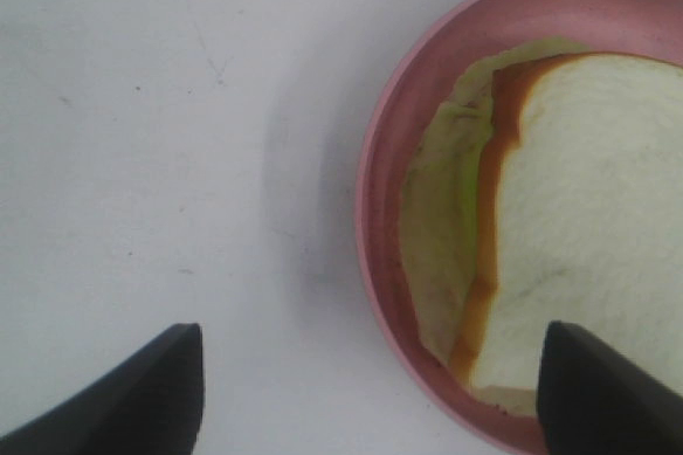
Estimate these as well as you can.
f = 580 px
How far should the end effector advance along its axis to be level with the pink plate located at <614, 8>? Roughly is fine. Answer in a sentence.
The approach depth from the fingertips to the pink plate located at <614, 8> is about 7 in.
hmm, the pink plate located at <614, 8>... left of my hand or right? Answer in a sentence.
To reach the pink plate located at <614, 8>, the hand has to go right.
